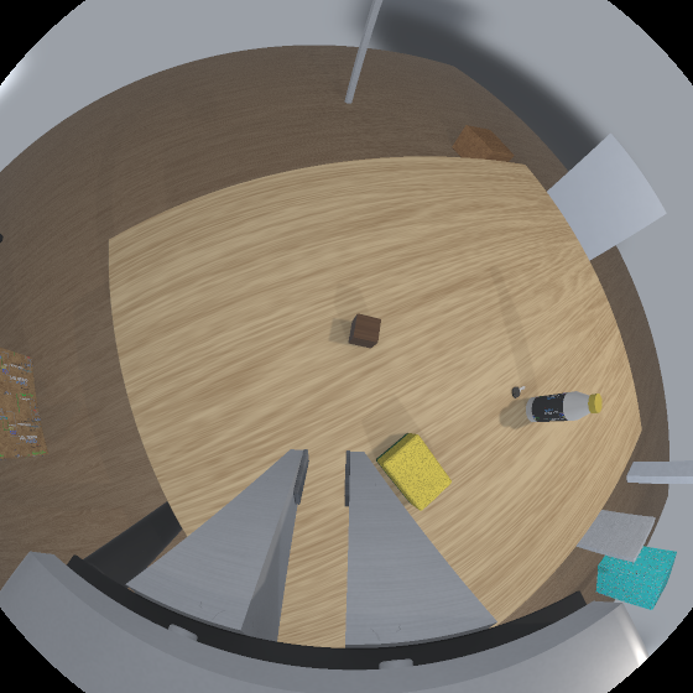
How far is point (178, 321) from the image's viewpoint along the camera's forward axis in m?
0.332

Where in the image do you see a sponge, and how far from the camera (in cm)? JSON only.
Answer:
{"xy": [415, 470], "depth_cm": 31.6}

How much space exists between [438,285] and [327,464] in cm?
32.9

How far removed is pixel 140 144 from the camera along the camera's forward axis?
1202mm

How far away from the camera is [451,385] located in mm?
391

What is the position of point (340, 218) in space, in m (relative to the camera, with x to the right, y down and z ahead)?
(-0.009, -0.217, 0.422)

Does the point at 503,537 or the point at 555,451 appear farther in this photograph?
the point at 555,451

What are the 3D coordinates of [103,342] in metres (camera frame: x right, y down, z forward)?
(-1.163, -0.021, 0.922)

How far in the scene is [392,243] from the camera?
16.92 inches

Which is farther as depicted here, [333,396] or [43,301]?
[43,301]

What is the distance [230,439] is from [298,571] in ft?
0.701

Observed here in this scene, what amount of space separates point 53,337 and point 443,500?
6.007ft

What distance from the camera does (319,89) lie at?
5.451 ft

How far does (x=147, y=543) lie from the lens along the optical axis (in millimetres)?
343

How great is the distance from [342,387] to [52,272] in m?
1.942

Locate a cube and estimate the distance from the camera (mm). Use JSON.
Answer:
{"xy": [364, 331], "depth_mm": 347}

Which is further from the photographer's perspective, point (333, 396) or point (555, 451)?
point (555, 451)

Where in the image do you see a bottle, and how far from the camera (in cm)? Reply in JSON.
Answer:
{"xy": [562, 406], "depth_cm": 32.9}

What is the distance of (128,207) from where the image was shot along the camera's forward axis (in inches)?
42.78

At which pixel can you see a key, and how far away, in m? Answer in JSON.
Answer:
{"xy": [516, 391], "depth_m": 0.412}

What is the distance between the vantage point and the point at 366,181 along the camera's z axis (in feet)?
1.498
